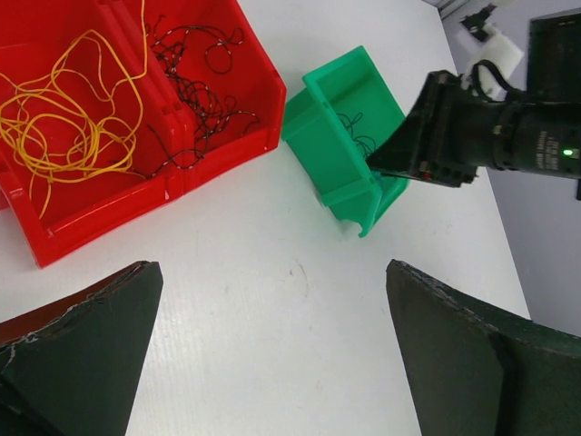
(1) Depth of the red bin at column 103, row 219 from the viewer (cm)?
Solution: 27.5 cm from the camera.
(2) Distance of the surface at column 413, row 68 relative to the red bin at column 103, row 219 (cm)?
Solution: ~58.1 cm
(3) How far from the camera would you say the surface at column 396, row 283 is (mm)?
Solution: Roughly 138 mm from the viewpoint.
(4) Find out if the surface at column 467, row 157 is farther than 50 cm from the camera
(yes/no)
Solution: No.
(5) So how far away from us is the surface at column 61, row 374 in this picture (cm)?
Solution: Its depth is about 8.0 cm.
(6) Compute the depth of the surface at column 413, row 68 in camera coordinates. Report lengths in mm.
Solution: Roughly 673 mm.
